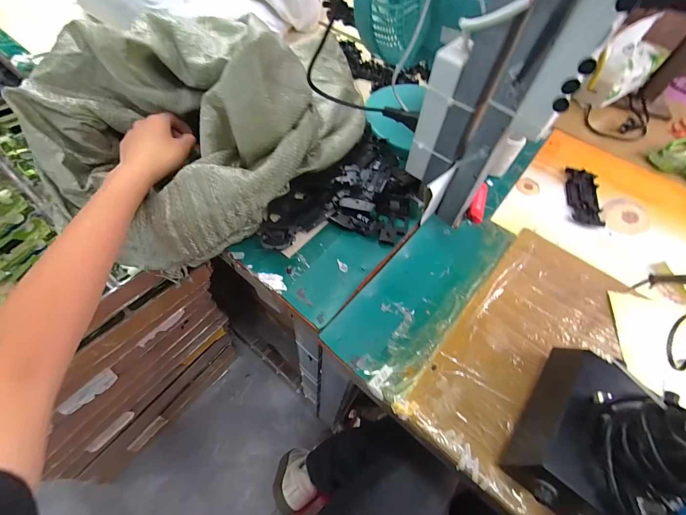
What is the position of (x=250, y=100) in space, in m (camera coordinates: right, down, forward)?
(-0.094, -0.160, 0.322)

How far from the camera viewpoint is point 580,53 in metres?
0.24

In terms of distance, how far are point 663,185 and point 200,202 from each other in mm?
729

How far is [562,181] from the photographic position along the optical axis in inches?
19.80

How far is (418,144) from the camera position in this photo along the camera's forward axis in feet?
1.33

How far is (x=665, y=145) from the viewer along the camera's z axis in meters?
0.54

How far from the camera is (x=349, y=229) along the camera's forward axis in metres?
0.42

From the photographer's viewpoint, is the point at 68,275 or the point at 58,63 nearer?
the point at 68,275

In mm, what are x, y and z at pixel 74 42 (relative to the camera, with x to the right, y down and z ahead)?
(-325, -261, 387)

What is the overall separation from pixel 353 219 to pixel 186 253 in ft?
0.68

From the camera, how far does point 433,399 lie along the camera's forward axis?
320 millimetres

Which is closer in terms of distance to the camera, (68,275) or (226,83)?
(68,275)

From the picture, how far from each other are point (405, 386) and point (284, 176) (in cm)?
26.5

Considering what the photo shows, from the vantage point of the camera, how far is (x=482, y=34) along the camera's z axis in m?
0.28

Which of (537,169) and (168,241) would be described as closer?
(168,241)

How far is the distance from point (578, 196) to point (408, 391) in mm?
410

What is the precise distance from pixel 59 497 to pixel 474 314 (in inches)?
43.28

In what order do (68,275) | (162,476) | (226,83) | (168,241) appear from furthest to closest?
(162,476), (168,241), (226,83), (68,275)

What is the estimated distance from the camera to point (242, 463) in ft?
3.07

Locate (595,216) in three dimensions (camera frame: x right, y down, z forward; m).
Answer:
(0.370, -0.060, 0.458)

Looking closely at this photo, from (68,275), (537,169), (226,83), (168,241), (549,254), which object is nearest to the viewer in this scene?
(68,275)

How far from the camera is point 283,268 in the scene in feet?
1.28

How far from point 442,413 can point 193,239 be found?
0.32 metres
